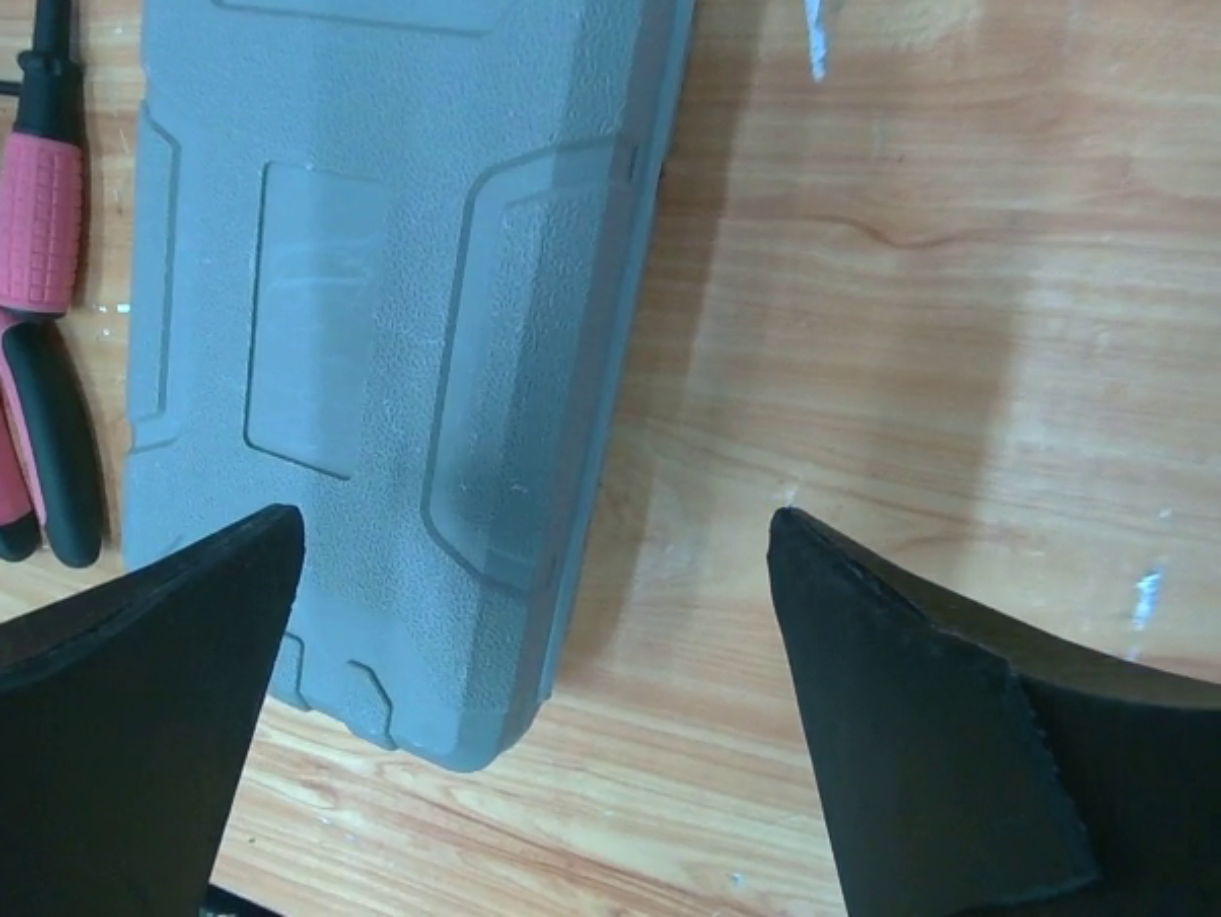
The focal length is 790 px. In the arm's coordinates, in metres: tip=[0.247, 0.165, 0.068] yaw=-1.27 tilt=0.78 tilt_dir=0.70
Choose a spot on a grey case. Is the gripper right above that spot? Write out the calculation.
Grey case: at (402, 140)
Spot straight below the gripper: (573, 500)
Error right in the picture ≈ -0.032 m
Error up in the picture ≈ 0.074 m
Picture right, in the arm's axes = (cos(yaw), sin(yaw)) = (cos(-1.27), sin(-1.27)) = (0.296, -0.955)
Picture up, in the arm's axes = (-sin(yaw), cos(yaw)) = (0.955, 0.296)
Move = error right × picture right + error up × picture up = -0.032 × (0.296, -0.955) + 0.074 × (0.955, 0.296) = (0.061, 0.052) m
New position = tip + move = (0.247, 0.165) + (0.061, 0.052) = (0.308, 0.217) m
Length of the move = √(0.061² + 0.052²) = 0.080 m
Lined up (within 0.02 m)? 0.080 ≥ 0.02, so no
